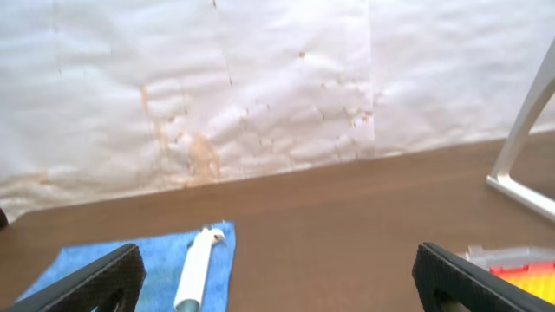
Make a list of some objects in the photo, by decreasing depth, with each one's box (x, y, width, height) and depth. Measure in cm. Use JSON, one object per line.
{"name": "white metal stand", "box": [486, 41, 69, 181], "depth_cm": 45.3}
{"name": "blue cloth", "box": [20, 223, 216, 89], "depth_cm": 41.8}
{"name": "clear plastic container", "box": [459, 246, 96, 24], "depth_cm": 33.6}
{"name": "white cylindrical tool", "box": [174, 228, 51, 84], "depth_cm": 31.7}
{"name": "red and yellow object", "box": [489, 262, 66, 42], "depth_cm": 24.7}

